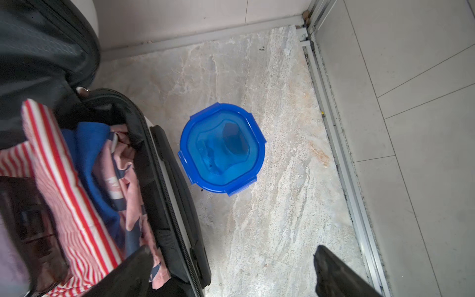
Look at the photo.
Depth-wise, along the approach, the blue lid lies in front of the fingers by 0.11 m.
For the arm to point straight at the blue lid, its up/down shift in the gripper's own frame is 0.01 m up.
